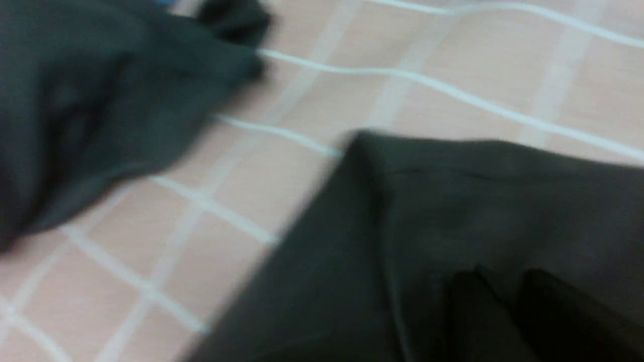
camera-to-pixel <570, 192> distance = 12.1 cm.
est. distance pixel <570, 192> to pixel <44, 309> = 18.0 cm.
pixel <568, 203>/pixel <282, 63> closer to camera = Pixel <568, 203>.
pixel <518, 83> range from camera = 14.1 cm.
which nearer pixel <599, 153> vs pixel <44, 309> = Pixel <599, 153>.
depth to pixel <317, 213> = 14.3 cm.
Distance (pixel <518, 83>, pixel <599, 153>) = 3.2 cm.
